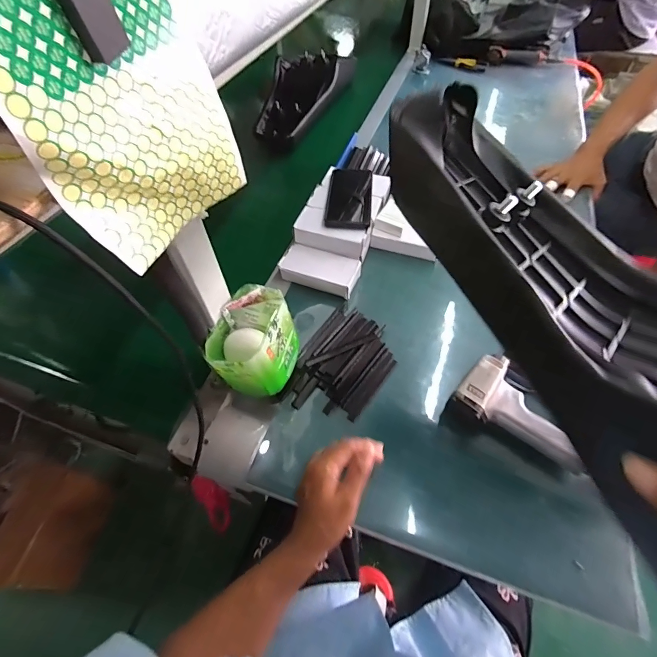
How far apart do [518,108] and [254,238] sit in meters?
0.84

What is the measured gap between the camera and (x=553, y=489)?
0.42 m

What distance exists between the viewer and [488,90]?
1078 mm

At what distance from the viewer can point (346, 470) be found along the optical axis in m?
0.39

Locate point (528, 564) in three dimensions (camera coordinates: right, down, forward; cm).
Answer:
(22.3, 26.3, 41.0)

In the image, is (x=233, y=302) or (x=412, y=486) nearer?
(x=233, y=302)

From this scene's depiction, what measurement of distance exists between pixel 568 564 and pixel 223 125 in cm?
54.6

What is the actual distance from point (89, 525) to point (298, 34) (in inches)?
109.31

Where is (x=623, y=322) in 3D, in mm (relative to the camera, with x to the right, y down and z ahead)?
(231, -5, 280)

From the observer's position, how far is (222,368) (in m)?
0.41

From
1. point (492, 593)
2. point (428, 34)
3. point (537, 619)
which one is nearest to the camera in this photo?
point (492, 593)

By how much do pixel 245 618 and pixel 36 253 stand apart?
76.2cm

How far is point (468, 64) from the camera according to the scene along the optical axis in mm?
1160

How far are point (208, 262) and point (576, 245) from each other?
0.34 m

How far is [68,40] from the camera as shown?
7.58 inches

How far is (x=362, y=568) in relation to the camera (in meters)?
0.96

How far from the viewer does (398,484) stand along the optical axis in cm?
53.2

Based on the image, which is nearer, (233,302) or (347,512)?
(347,512)

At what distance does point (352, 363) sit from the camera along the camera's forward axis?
515mm

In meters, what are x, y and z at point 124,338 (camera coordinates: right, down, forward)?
(-0.506, 0.023, 0.920)

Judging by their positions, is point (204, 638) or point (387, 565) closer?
point (204, 638)

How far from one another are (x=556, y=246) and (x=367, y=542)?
996mm

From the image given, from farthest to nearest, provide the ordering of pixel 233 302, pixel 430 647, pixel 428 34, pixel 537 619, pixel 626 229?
pixel 428 34 > pixel 537 619 > pixel 626 229 > pixel 430 647 > pixel 233 302
